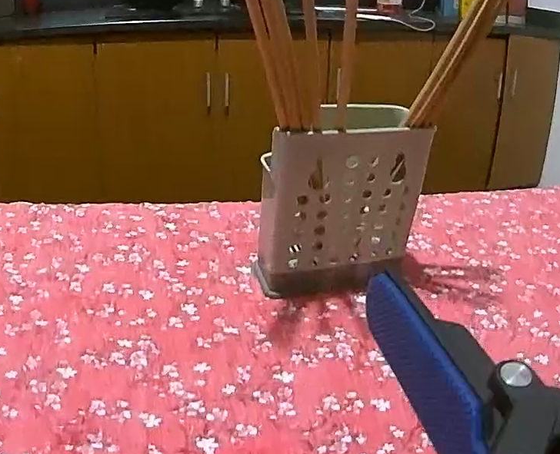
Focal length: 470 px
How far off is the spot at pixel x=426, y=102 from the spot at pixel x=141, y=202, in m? Best guess: 1.352 meters.
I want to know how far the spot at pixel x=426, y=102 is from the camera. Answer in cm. Somewhere near 34.1 centimeters.
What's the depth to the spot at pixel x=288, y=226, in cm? Its depth is about 36.4 centimeters.
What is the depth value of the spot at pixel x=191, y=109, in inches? Close to 57.1 inches.
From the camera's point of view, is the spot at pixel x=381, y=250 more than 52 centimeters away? no
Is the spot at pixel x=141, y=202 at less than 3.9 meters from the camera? yes
